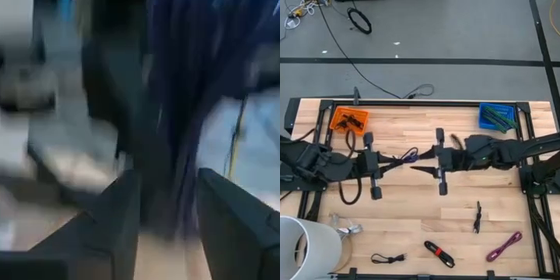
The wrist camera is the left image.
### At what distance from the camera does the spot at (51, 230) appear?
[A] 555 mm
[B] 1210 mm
[A]

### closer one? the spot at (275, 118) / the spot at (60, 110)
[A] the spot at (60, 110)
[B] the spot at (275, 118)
[A]

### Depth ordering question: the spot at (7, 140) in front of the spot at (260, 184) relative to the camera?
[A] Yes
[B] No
[A]

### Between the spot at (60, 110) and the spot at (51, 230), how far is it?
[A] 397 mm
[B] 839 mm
[A]

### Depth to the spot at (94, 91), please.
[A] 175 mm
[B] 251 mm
[A]

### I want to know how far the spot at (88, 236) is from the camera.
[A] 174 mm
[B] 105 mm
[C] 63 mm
[C]

